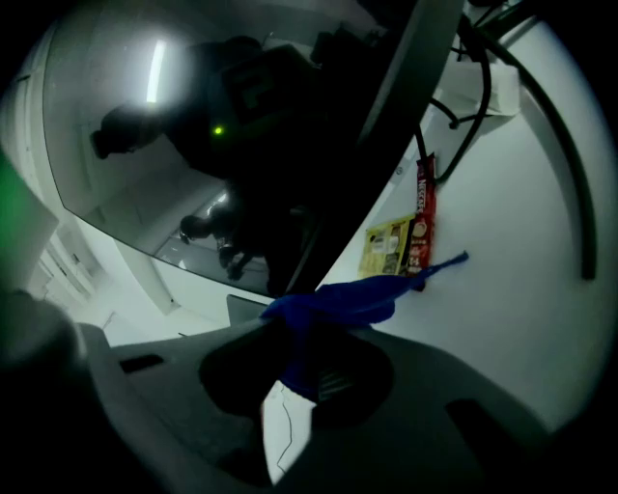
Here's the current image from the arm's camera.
depth at pixel (x=416, y=276) ... 12.0 centimetres
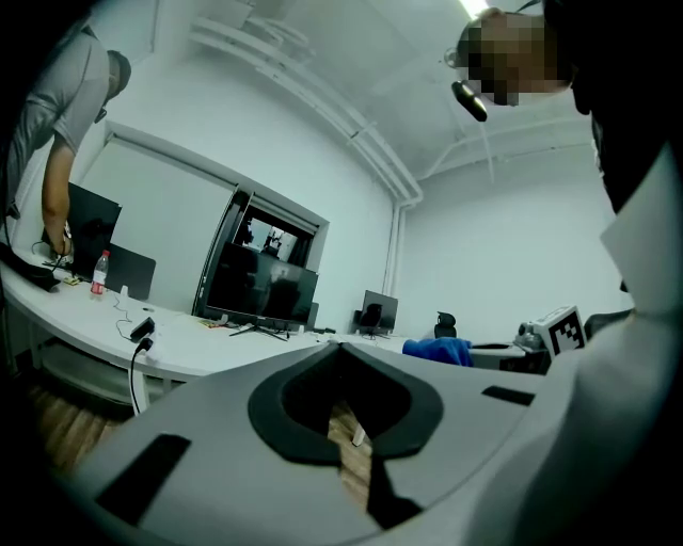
depth at the monitor at (x=264, y=287) ... 86.5 centimetres
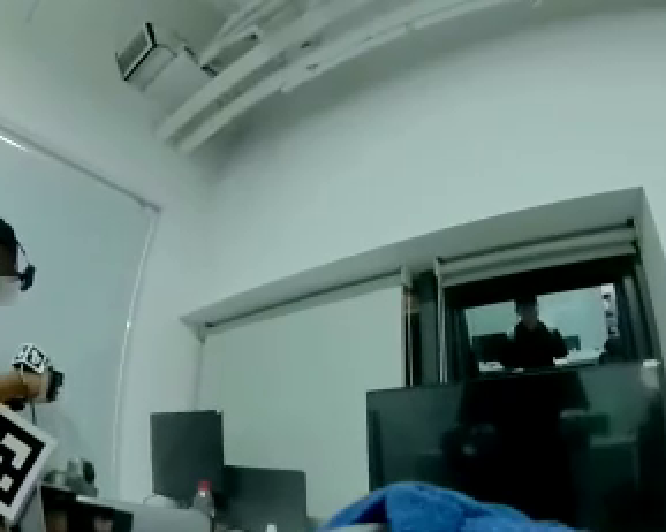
depth at pixel (x=600, y=335) ... 92.9 centimetres
